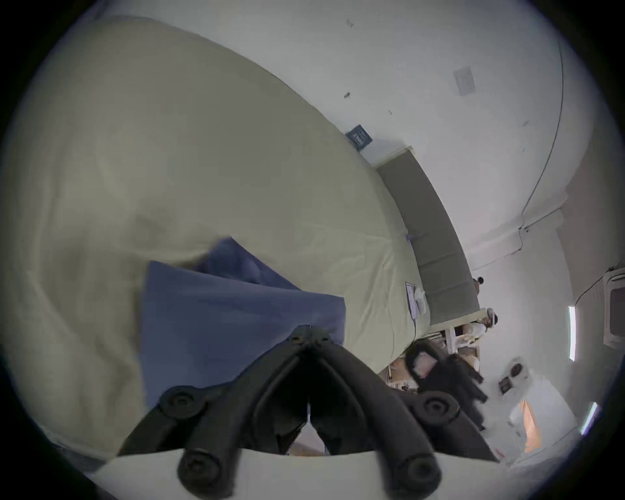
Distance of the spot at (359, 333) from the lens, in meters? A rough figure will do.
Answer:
Around 0.34 m.
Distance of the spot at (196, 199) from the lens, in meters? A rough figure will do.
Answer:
Around 0.18 m.
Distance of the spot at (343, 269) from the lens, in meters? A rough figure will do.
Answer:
Around 0.37 m.
